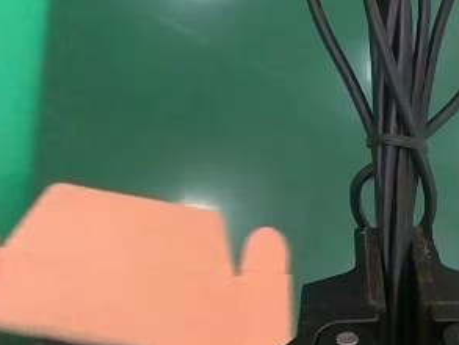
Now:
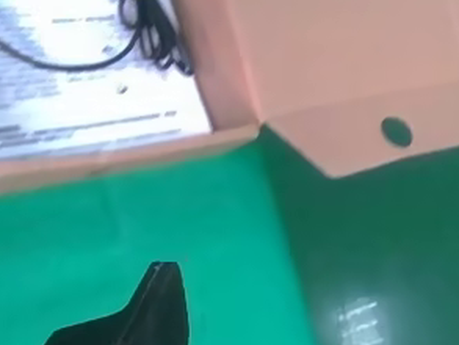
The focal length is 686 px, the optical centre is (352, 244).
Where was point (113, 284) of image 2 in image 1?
out of view
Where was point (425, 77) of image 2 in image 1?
out of view
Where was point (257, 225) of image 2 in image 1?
out of view
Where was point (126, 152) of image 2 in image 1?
out of view
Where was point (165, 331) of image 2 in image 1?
on the gripper
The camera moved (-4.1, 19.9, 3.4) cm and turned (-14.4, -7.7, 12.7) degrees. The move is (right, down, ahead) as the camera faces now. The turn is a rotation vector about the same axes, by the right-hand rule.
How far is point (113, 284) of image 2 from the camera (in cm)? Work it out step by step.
Match in image 1: out of view, so can't triangulate
Depth ~ 38.0 cm
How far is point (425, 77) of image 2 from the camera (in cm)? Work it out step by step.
Match in image 1: out of view, so can't triangulate
Depth ~ 46.6 cm
